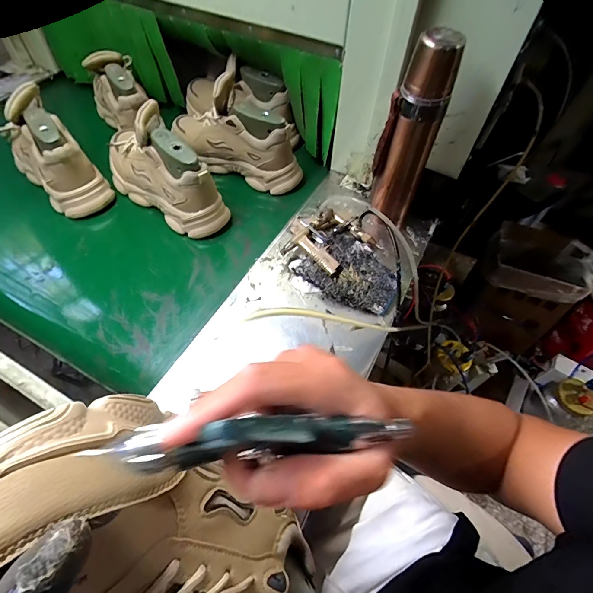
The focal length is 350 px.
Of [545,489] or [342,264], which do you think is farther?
[342,264]

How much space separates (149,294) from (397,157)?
44.1 cm

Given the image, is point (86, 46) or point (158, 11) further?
point (86, 46)

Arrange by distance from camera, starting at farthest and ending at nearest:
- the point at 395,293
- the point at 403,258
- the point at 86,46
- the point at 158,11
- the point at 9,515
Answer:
the point at 86,46 → the point at 158,11 → the point at 403,258 → the point at 395,293 → the point at 9,515

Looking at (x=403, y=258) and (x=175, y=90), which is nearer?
(x=403, y=258)

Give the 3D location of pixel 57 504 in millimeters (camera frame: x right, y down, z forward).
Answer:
(-98, 85, 141)

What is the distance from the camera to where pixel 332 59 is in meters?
0.569

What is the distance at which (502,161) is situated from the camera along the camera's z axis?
1155mm

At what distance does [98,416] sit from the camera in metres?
0.179

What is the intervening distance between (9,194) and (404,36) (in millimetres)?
767

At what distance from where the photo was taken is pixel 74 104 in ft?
3.133

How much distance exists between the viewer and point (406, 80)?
45.3 centimetres

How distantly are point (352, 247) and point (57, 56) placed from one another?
928 mm

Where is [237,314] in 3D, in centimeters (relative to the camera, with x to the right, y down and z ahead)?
(-8.7, 2.6, 51.4)

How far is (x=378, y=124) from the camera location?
1.862 ft

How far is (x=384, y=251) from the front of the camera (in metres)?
0.590

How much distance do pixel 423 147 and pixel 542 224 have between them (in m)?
1.158

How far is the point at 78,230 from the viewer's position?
636 millimetres

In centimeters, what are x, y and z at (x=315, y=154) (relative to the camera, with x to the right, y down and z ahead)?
(4.0, -30.2, 73.6)

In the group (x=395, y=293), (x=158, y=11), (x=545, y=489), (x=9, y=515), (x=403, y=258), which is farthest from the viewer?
(x=158, y=11)

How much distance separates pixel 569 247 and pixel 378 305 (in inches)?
32.25

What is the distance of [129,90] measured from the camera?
0.673 metres

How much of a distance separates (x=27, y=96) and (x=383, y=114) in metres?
0.584
